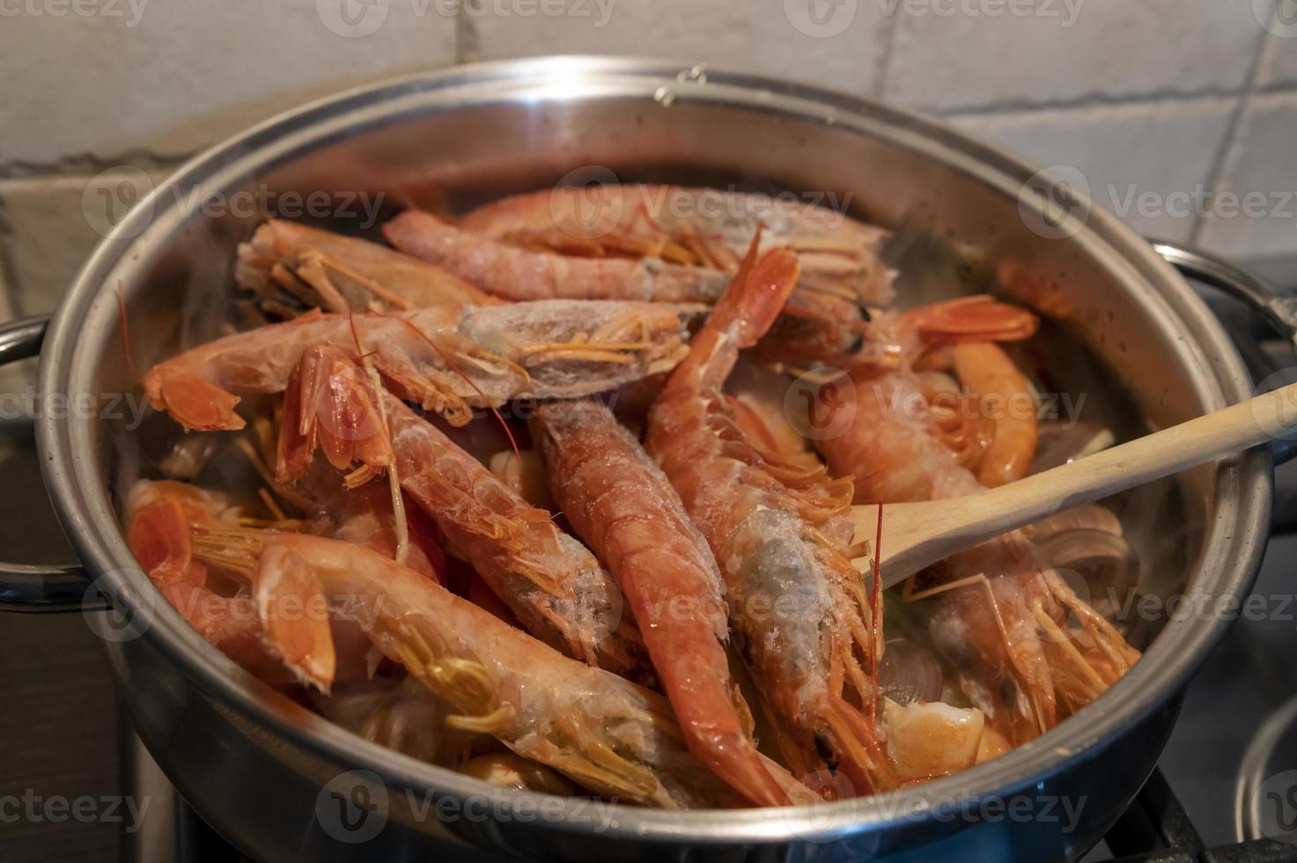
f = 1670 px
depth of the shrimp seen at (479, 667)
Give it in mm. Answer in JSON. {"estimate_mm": 353}
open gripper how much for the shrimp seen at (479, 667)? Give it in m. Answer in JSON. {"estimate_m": 0.024}
